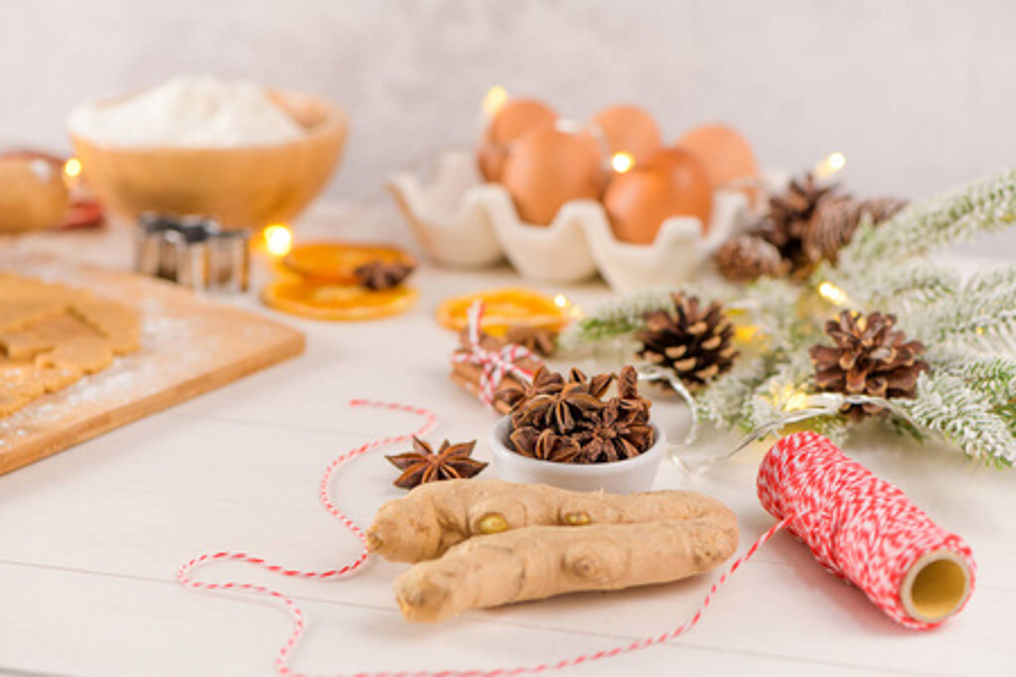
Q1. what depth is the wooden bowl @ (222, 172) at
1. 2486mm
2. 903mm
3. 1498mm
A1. 2

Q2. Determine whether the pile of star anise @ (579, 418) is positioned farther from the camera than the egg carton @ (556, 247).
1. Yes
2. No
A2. 2

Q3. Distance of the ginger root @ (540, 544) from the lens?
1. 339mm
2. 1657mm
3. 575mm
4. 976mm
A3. 3

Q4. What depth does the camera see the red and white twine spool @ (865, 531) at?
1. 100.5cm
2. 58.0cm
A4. 2

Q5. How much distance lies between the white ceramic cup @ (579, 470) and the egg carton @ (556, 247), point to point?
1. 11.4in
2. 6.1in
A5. 1

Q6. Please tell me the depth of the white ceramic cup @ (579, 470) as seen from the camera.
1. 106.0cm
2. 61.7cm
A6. 2

